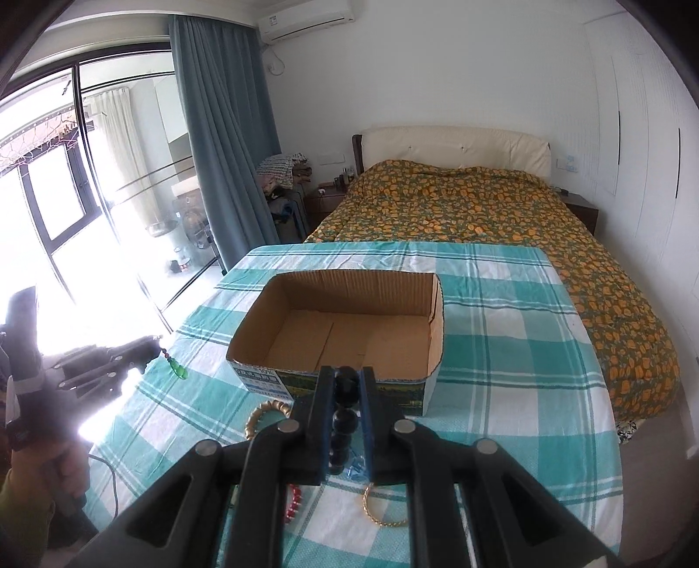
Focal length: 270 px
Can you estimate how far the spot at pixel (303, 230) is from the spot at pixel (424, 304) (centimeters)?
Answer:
roughly 220 cm
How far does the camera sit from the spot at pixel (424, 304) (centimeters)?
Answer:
Roughly 44 cm.
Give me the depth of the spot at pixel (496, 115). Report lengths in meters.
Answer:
Somewhere near 1.55 m.
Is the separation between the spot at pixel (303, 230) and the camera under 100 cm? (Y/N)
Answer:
N
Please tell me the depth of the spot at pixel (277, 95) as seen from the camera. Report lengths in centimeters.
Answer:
196 cm.
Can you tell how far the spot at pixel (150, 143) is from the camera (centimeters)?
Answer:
199 cm.
